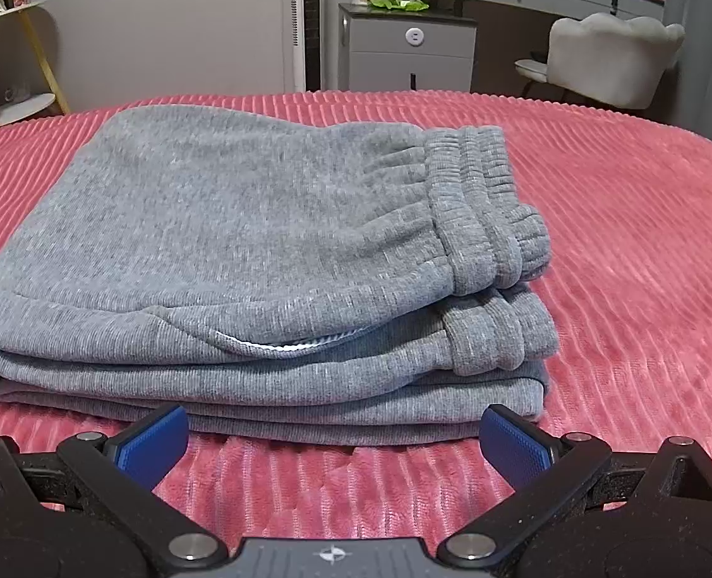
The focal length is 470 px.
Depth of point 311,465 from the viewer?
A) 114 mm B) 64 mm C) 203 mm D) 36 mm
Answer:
C
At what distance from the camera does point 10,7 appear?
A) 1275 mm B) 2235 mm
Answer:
A
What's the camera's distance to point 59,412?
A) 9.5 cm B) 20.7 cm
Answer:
B
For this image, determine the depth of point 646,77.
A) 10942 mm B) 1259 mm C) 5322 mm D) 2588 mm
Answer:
B
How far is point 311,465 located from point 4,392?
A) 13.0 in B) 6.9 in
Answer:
B
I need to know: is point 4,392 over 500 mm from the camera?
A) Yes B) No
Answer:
B
